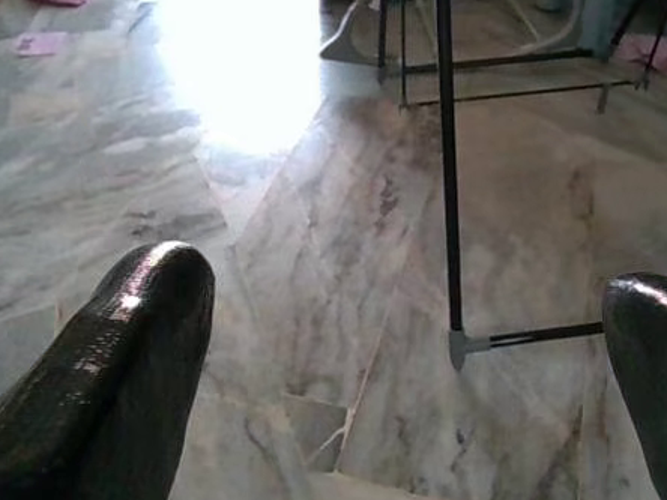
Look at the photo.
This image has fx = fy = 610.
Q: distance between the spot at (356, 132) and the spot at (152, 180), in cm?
41.8 centimeters
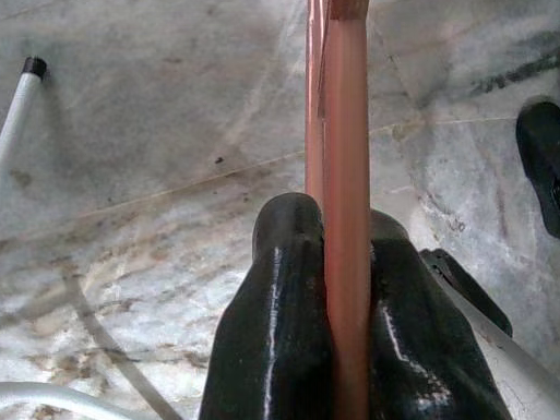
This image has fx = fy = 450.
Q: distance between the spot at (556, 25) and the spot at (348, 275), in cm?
69.3 centimeters
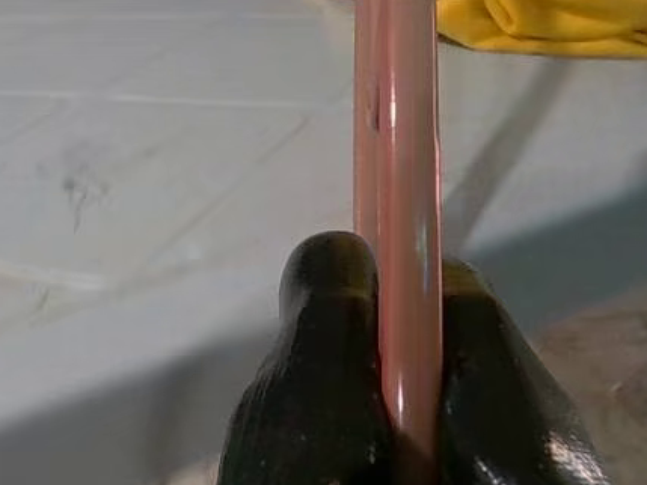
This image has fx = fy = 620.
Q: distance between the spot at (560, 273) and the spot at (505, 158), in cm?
4.0 centimeters
